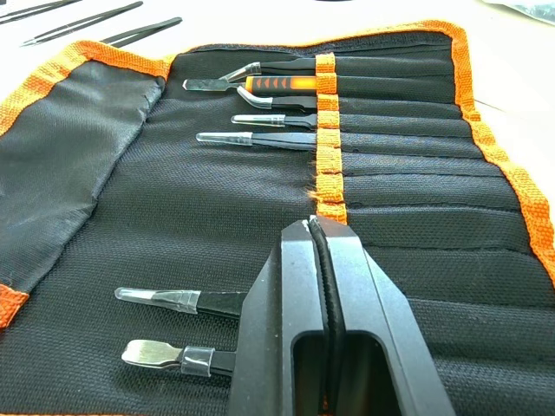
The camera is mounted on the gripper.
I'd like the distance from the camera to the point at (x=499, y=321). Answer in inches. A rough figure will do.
4
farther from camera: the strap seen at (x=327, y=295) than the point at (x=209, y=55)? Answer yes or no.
No
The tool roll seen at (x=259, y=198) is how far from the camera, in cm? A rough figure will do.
13
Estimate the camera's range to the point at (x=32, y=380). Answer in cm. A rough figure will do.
9
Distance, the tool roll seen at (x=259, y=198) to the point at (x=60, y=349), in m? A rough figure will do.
0.08
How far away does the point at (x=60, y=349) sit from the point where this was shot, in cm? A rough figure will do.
10
